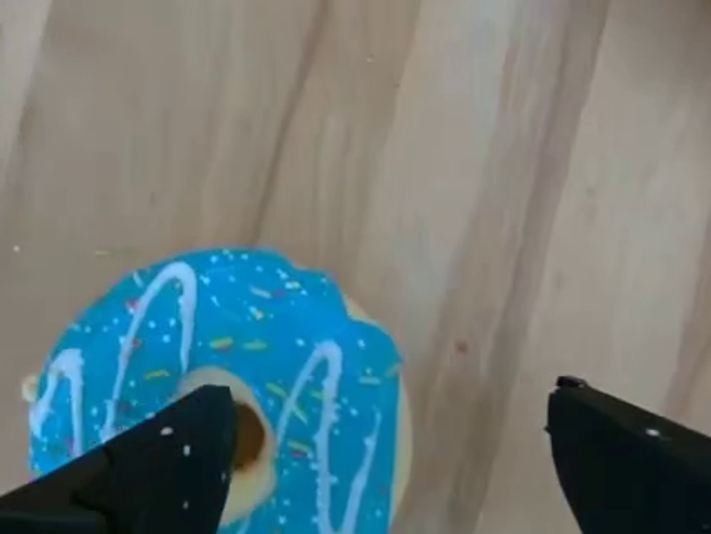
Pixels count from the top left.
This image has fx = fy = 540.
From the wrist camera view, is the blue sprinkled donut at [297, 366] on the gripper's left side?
Yep
